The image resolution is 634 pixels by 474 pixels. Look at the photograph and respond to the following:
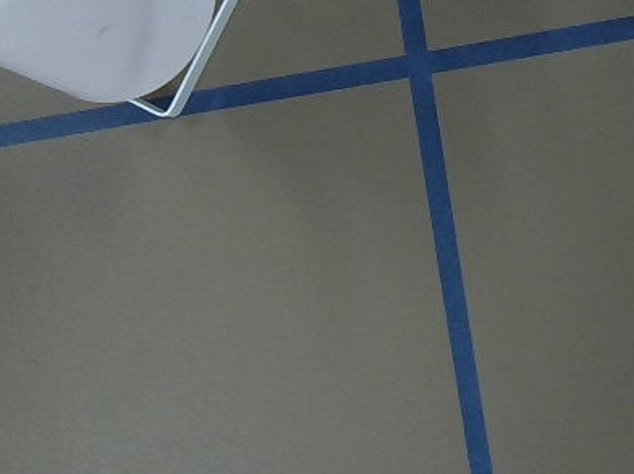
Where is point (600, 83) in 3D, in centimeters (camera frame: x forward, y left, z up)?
(31.2, -12.1, 6.5)

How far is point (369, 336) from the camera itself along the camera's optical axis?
1.108 feet

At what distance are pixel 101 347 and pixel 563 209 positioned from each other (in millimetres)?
212

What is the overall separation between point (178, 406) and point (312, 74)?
159 mm

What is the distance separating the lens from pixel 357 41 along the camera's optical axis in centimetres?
31.8

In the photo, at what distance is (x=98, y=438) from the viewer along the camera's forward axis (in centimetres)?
35.5

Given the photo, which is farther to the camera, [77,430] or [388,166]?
[77,430]

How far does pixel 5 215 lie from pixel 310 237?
0.437 ft

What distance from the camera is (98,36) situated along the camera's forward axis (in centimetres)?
21.5

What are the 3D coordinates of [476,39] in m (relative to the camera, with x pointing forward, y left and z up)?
(0.314, -0.068, 0.084)

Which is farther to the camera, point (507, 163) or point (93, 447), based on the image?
point (93, 447)

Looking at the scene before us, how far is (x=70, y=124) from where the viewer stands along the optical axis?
1.097 ft

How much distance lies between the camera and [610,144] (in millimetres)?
316

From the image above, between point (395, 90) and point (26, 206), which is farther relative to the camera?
point (26, 206)

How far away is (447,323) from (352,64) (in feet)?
0.40

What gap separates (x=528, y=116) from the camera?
12.48 inches

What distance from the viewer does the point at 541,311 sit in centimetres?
32.9

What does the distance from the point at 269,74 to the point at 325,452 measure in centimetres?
16.9

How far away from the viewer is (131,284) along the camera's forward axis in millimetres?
343

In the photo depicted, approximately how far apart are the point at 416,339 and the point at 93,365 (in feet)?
0.47

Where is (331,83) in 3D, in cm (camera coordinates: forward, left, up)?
(32.2, -0.6, 6.6)
